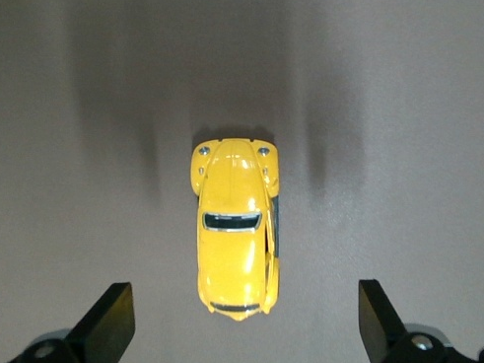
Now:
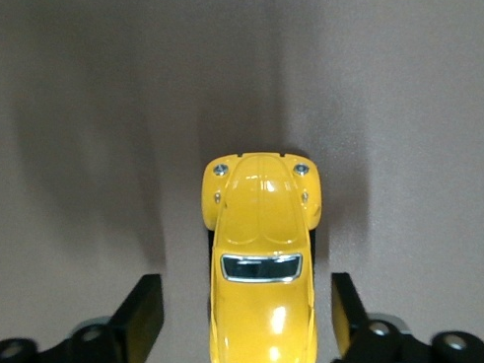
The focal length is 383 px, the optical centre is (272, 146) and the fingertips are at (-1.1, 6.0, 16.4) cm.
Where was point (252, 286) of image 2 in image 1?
[224, 234]
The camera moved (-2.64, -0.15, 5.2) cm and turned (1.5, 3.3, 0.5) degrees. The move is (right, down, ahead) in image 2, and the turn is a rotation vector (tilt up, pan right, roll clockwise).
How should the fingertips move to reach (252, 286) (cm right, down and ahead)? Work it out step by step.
In image 1: (224, 234)
Lens distortion: small
Without the rotation = (224, 234) rotated by (-1.5, -3.3, -0.5) degrees = (202, 246)
Shift in x = 202 − 252 = -50 px
Pixels from centre = 202 − 272 = -70 px
Depth = (focal length × move right − pixels from centre × move ahead) ÷ shift = (383 × (-2.64) − (-70) × 5.2) ÷ (-50) = (-1011.12 − (-364)) ÷ (-50) = -647.12 ÷ (-50) = 12.9 cm
Right of the camera = (x − centre x) × depth ÷ focal length = (252 − 272) × 12.9 ÷ 383 = -0.7 cm
Down from the camera = (y − centre y) × depth ÷ focal length = (286 − 146) × 12.9 ÷ 383 = 4.7 cm
From the fingertips = (right, down, depth) − fingertips = (-0.7, 4.7, 12.9) − (-1.1, 6.0, 16.4) = (0.4, -1.3, -3.5) cm
Between the fingers? maybe
